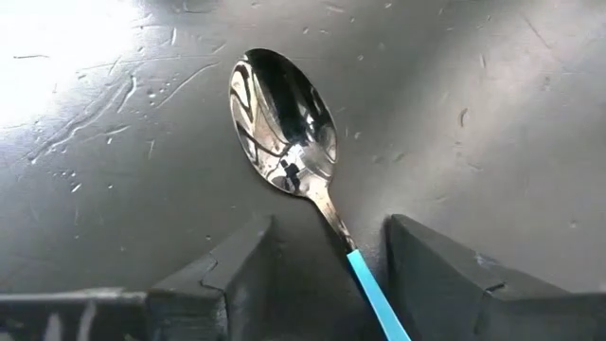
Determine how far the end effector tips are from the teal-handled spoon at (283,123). 4.1 centimeters
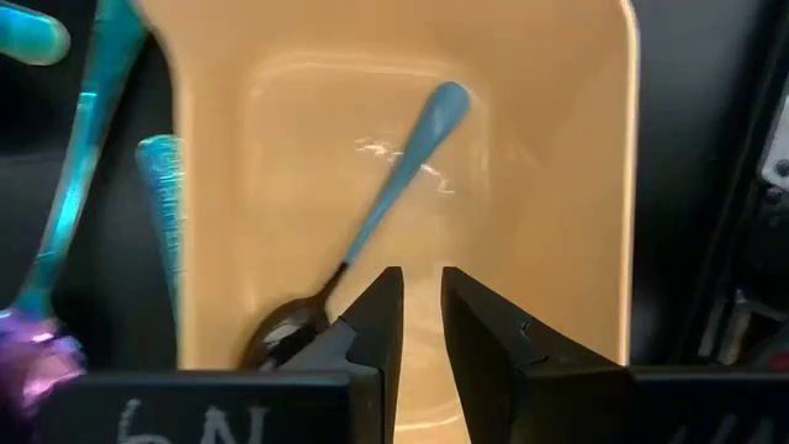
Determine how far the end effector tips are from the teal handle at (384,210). 8.7 centimeters
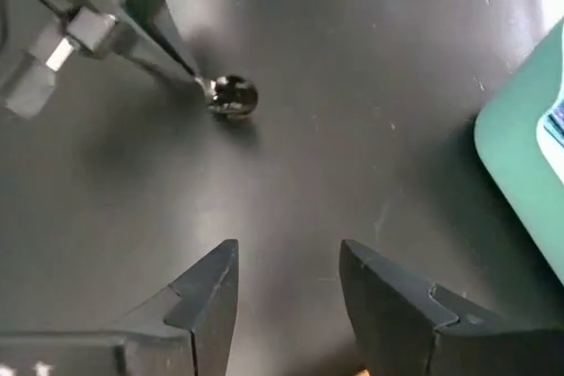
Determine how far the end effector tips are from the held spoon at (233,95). 19.7 centimeters
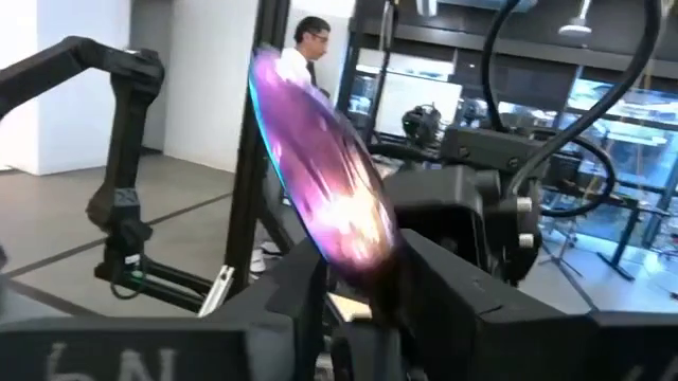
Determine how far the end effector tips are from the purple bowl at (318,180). 3.5 centimeters
